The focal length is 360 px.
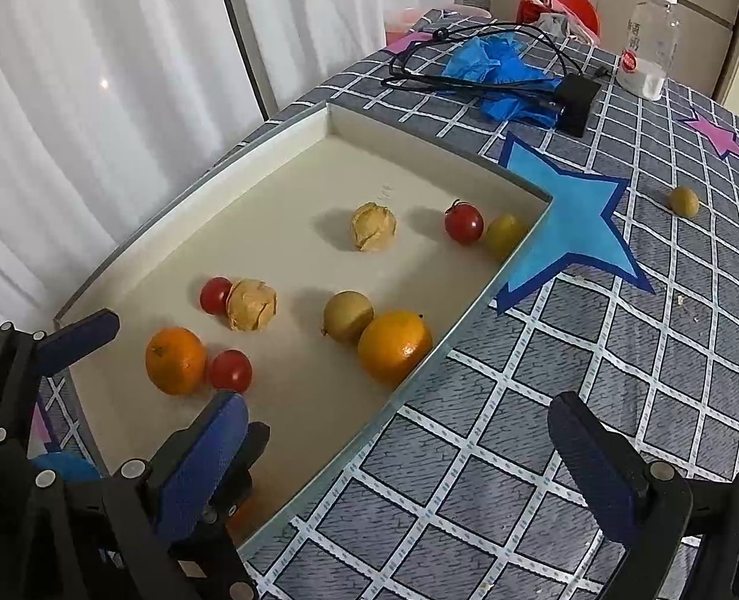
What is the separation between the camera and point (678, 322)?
16.7 centimetres

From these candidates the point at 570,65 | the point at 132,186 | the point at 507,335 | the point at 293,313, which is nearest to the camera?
the point at 507,335

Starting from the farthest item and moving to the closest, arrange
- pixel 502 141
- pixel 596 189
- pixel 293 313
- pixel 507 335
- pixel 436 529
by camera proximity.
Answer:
pixel 502 141 > pixel 596 189 > pixel 293 313 > pixel 507 335 > pixel 436 529

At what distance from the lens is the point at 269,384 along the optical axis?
185mm

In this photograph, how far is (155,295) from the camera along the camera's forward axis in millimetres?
229

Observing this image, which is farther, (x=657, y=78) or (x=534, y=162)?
(x=657, y=78)

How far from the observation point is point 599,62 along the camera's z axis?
35.6 cm

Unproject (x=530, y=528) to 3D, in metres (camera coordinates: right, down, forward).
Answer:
(0.072, 0.107, 0.132)

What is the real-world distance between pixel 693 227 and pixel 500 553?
275 mm

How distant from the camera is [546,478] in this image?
14.2 centimetres

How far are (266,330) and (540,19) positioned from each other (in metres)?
1.199

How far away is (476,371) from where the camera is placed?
0.577ft

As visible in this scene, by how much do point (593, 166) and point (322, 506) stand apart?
0.308 metres

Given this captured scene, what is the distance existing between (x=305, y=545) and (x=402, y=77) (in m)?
0.377

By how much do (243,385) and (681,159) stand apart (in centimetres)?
42.2

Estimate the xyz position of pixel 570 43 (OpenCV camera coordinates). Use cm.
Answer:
(29.7, -39.0, 38.2)

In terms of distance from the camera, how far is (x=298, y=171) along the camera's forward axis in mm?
274

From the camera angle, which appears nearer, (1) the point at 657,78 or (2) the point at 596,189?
(2) the point at 596,189

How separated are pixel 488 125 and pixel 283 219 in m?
0.194

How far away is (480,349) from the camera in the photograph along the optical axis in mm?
182

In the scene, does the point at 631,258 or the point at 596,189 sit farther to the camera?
the point at 596,189

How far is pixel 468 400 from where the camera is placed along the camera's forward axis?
0.170m

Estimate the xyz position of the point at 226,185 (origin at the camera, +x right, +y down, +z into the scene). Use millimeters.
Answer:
(-112, -87, 255)
